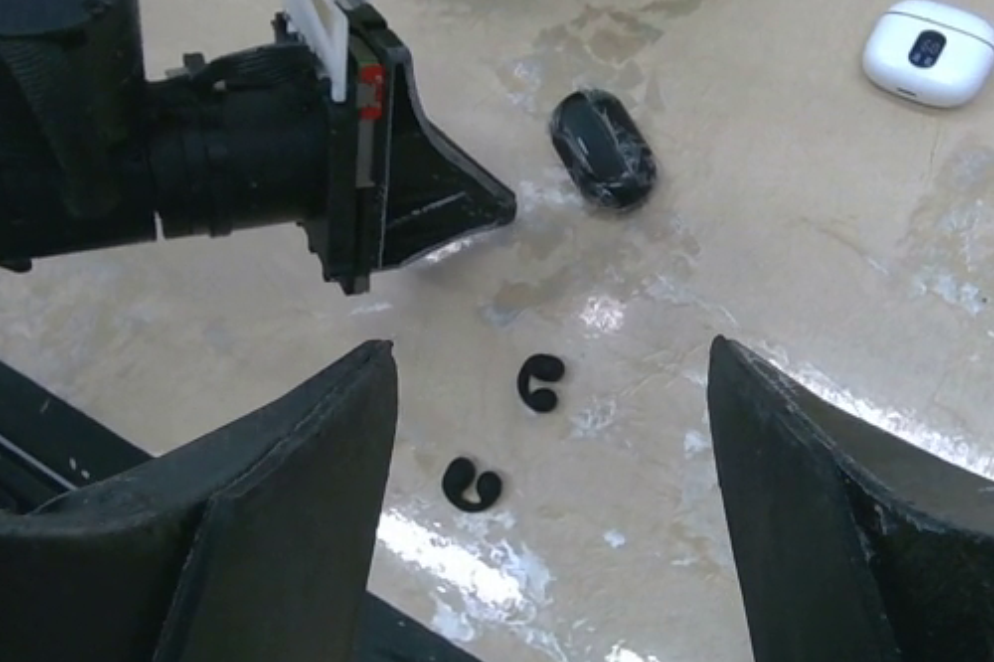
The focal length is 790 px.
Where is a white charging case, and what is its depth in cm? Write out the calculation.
Pixel: (931, 52)
Endpoints: (872, 33), (990, 73)
Size in the image = sqrt((990 - 872)^2 + (73 - 33)^2) = 125 px
True size: about 5.4 cm
Depth = focal length * true size / size in the image = 790 * 5.4 / 125 = 34.1 cm
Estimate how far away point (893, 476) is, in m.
0.08
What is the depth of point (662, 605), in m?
0.32
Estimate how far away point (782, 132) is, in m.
0.38
